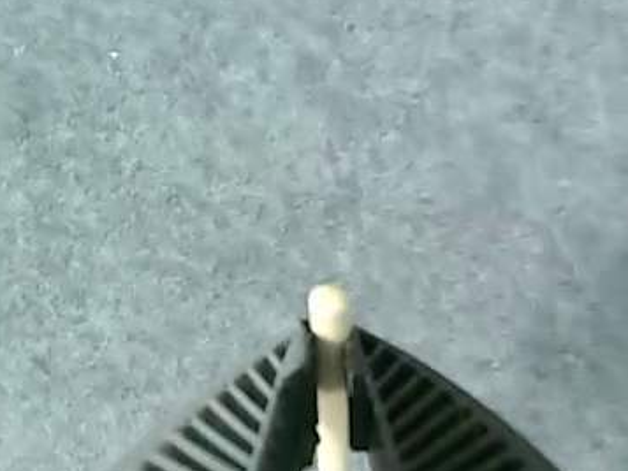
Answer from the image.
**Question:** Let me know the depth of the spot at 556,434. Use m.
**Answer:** Approximately 0.238 m.

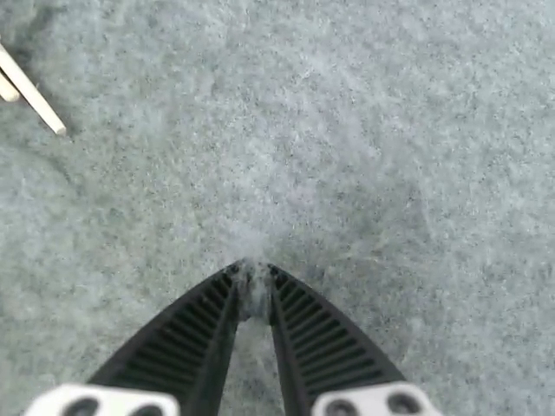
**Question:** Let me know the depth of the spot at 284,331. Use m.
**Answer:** Approximately 0.104 m.

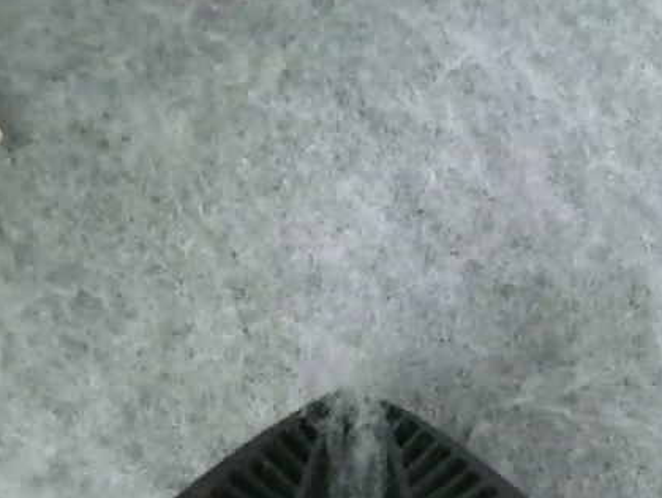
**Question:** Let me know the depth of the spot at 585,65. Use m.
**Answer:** Approximately 0.213 m.

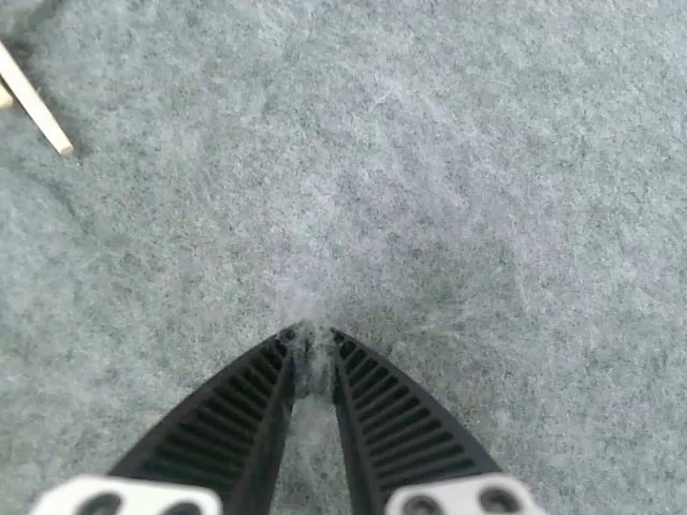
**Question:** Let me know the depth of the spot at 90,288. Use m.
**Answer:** Approximately 0.144 m.

